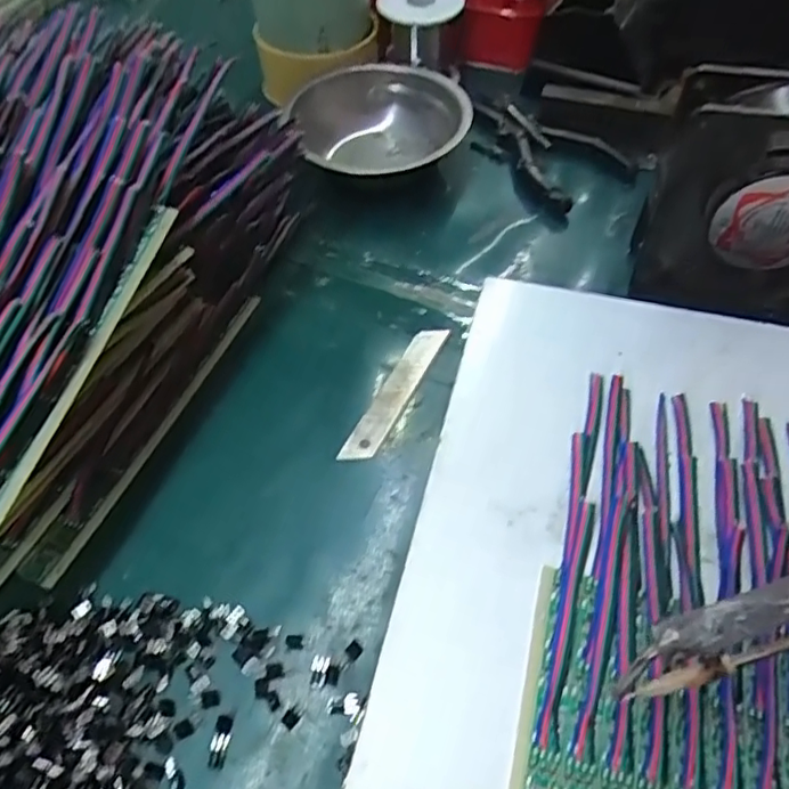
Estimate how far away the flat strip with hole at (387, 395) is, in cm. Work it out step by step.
Edges: (434, 330), (353, 460)
True span ~ 8.5 cm
Apparent span = sqrt((434 - 353)**2 + (460 - 330)**2) = 153 px
Focal length ~ 650 px
Distance = focal length * true span / apparent span = 650 * 8.5 / 153 = 36.1 cm
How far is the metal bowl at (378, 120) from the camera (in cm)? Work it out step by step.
Edges: (284, 116), (472, 106)
True span ~ 13.5 cm
Apparent span = sqrt((472 - 284)**2 + (116 - 106)**2) = 188 px
Distance = focal length * true span / apparent span = 650 * 13.5 / 188 = 46.7 cm
